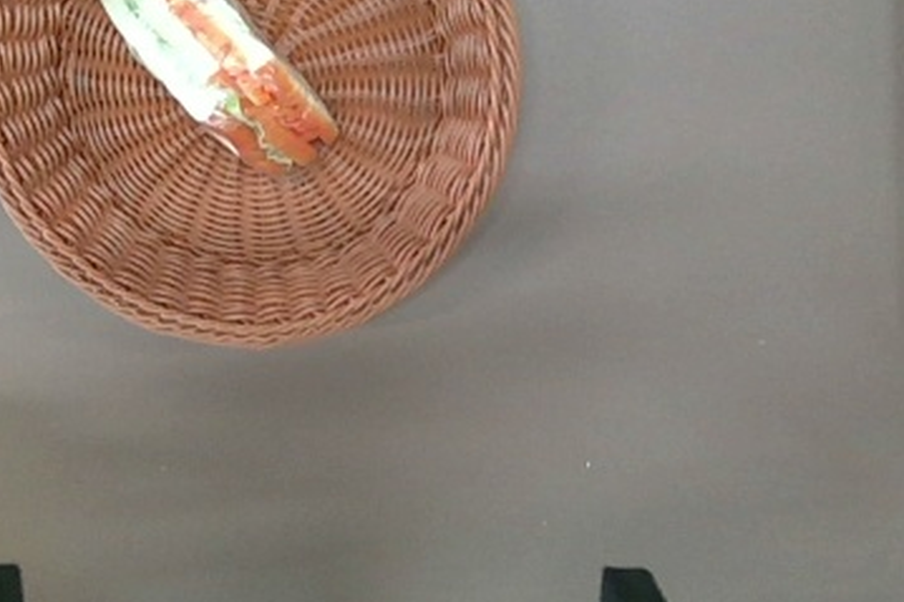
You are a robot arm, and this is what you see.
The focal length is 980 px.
Taking min over x of the image's centre point and the round wicker basket near (86, 232), which would be picked, the object or the centre?

the object

Would shifting the gripper slightly leftward, as seen by the camera, bring it nearer to the sandwich?

yes

Were the sandwich dragged directly toward the gripper, would it drift right or left in this view?

right

